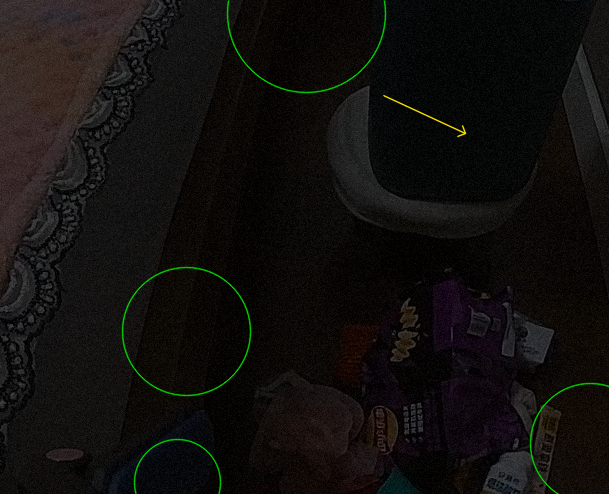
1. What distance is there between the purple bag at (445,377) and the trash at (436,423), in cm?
That's roughly 5 cm.
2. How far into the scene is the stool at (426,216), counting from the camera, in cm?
The stool at (426,216) sits about 79 cm away.
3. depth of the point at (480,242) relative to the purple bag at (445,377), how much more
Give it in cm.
It's 18 cm farther away.
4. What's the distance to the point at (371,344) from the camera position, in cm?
Somewhere near 80 cm.
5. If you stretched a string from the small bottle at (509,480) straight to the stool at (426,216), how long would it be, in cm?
roughly 31 cm
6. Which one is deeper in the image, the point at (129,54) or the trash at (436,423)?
The trash at (436,423) is the more distant one.
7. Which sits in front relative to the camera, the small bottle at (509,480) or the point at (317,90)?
The nearer one is the small bottle at (509,480).
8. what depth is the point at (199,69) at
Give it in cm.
I'd estimate 66 cm.
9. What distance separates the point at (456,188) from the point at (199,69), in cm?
Somewhere around 31 cm.
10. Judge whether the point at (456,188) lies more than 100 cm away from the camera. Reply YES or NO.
NO.
